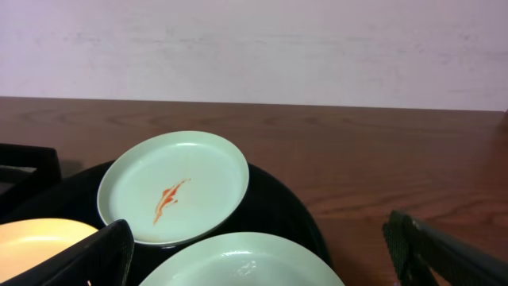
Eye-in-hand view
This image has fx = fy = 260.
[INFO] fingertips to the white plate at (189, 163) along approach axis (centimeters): 24
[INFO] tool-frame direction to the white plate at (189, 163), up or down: down
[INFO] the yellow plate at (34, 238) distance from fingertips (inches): 11
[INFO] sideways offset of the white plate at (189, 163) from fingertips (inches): left by 4
